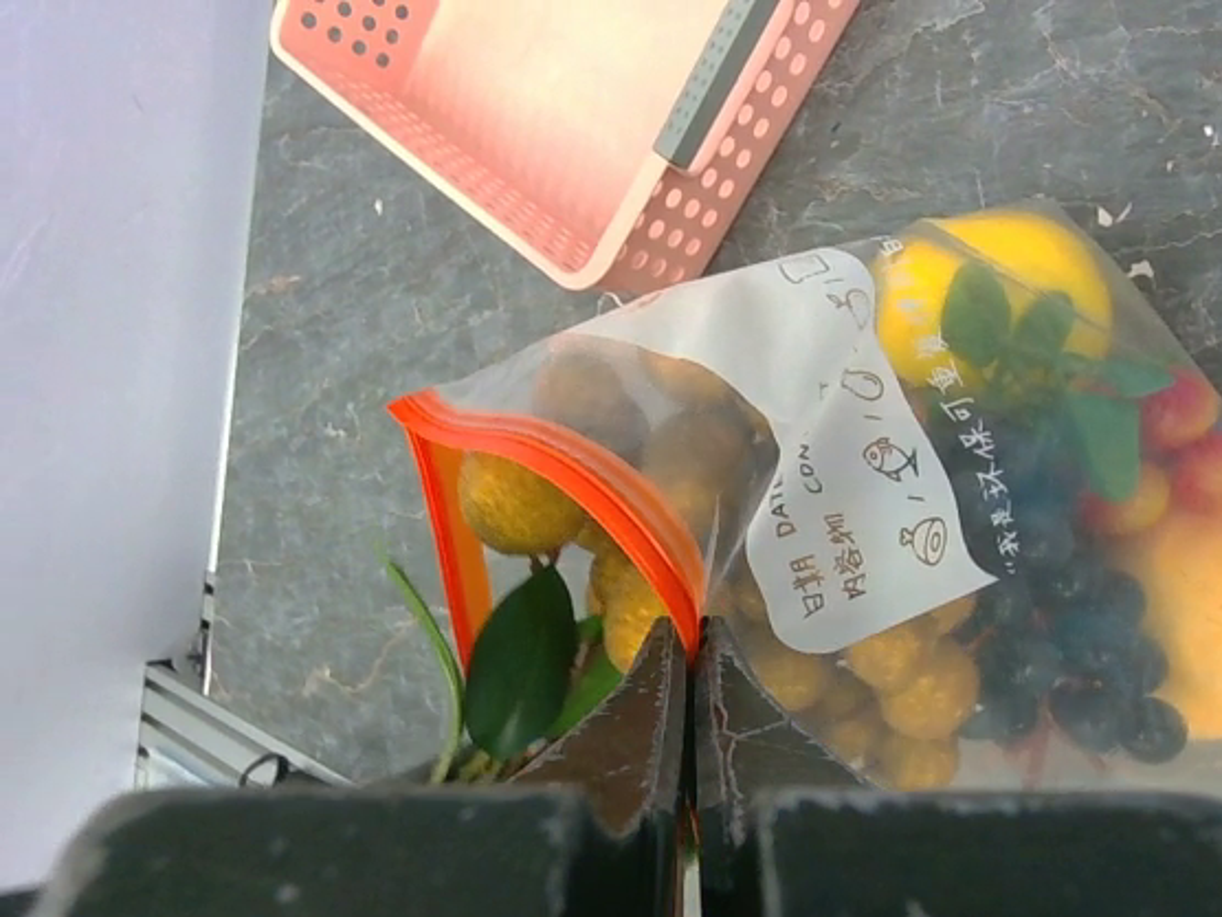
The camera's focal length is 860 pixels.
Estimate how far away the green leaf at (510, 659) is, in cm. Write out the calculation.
Physical span ≈ 2.2 cm
Edges: (474, 651), (568, 673)
Span in the image = √((568 - 474)² + (673 - 651)²) = 97 px
Depth = focal length × physical span / span in the image = 860 × 2.2 / 97 = 19.5 cm
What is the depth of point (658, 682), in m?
0.11
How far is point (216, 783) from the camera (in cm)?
65.3
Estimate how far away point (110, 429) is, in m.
0.65
